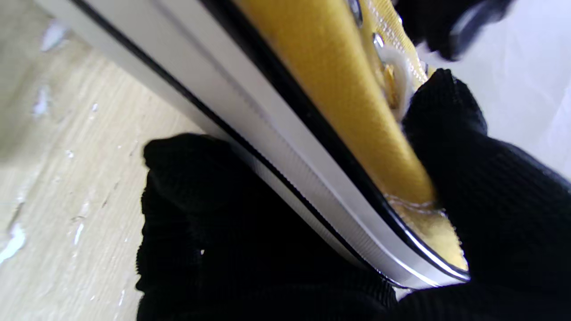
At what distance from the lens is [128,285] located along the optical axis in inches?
9.00

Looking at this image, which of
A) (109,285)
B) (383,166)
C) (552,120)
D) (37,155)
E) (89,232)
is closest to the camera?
(383,166)

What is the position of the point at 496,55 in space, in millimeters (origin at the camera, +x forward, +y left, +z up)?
(465, -396, 200)

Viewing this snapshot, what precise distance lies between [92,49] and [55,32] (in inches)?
0.73

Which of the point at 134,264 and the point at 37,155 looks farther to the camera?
the point at 134,264

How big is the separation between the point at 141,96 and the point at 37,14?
0.073m

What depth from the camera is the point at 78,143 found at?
0.431 ft

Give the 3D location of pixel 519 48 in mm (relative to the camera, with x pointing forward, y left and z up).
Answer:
(461, -438, 212)

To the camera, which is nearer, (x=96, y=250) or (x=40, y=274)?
(x=40, y=274)

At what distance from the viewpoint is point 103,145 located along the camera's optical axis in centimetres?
14.8

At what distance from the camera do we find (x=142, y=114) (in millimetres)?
172

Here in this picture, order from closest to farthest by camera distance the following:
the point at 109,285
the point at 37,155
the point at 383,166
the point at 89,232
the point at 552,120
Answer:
the point at 383,166 < the point at 37,155 < the point at 89,232 < the point at 109,285 < the point at 552,120

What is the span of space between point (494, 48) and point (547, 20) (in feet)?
0.400

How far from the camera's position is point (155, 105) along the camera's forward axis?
7.18 inches

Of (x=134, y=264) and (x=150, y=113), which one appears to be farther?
(x=134, y=264)

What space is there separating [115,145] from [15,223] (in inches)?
2.45

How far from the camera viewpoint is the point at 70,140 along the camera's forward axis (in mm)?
126

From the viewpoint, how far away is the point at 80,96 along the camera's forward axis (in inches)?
4.87

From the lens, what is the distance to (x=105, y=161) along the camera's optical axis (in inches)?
6.08

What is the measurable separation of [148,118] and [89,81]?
0.055 meters

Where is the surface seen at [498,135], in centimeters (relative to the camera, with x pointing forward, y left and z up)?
(43.9, -37.7, 4.2)

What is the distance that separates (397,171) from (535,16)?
676mm

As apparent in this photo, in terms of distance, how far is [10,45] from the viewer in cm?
8.9
